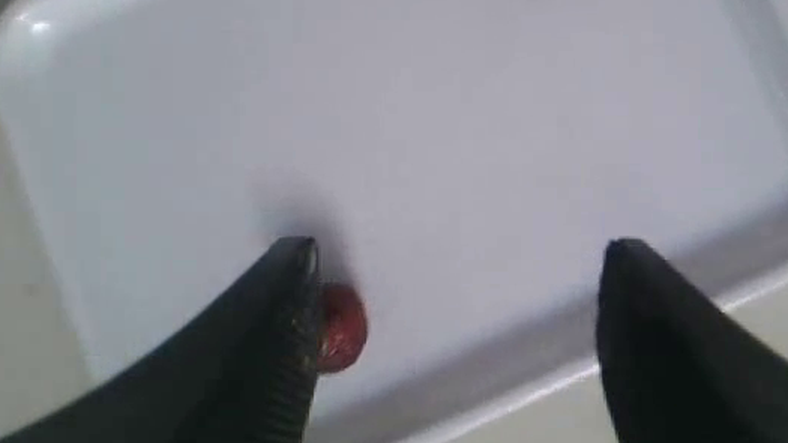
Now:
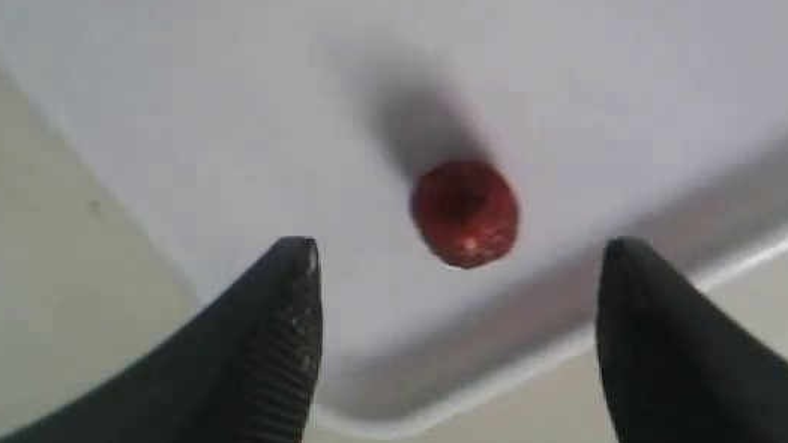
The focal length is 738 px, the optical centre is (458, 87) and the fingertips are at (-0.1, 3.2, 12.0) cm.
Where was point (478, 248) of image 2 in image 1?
[329, 352]
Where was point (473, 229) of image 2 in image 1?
[329, 335]
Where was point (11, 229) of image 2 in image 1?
out of view
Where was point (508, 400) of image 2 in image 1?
out of view
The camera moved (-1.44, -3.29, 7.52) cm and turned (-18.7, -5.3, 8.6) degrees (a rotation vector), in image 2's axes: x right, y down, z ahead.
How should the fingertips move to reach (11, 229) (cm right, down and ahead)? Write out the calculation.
In image 1: out of view, so can't triangulate
Depth by eye: about 21.8 cm
Right of the camera: about -13.0 cm
Down from the camera: about 4.1 cm
Offset = (right, down, depth) - fingertips = (-13.0, 4.1, 21.8) - (-0.1, 3.2, 12.0) = (-12.9, 0.9, 9.8) cm
If I closed now, would that point be between the fingertips? no
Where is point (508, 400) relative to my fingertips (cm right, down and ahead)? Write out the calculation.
In image 1: out of view, so can't triangulate
Depth by eye: about 21.0 cm
Right of the camera = (x - centre x) * depth / focal length = (508 - 458) * 21.0 / 738 = 1.4 cm
Down from the camera = (y - centre y) * depth / focal length = (400 - 87) * 21.0 / 738 = 8.9 cm
Offset = (right, down, depth) - fingertips = (1.4, 8.9, 21.0) - (-0.1, 3.2, 12.0) = (1.5, 5.7, 9.0) cm
If I closed now, would that point be between the fingertips? no
